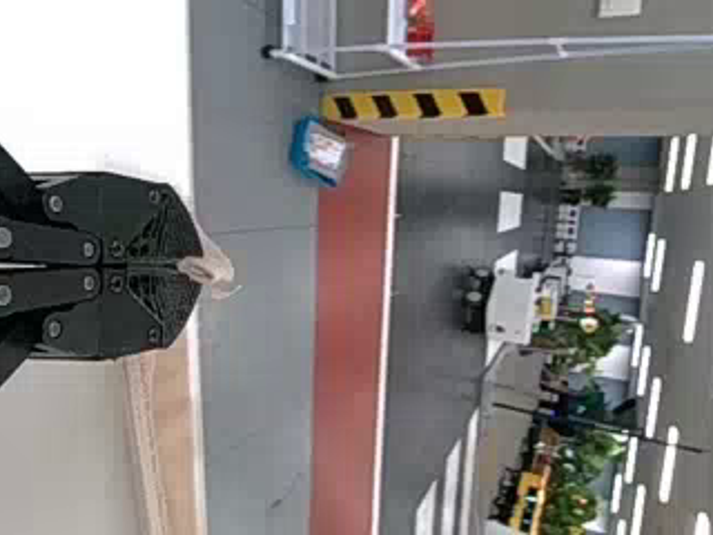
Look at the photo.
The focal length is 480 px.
Q: Pick the nearer of point (567,125) and point (689,76).
A: point (689,76)
Q: Looking at this photo, what's the depth of point (482,52)?
A: 1.78 meters
Q: Which is the closer of the two, point (306,74) or point (662,266)?
A: point (306,74)
Q: how far away is point (377,59) from the camera in this shot
A: 1.97 meters
